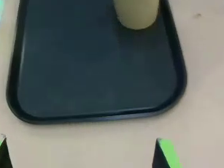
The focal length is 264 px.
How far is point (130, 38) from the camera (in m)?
0.402
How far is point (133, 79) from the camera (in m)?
0.368
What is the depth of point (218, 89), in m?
0.334
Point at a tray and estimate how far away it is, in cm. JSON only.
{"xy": [82, 56], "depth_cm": 40.5}
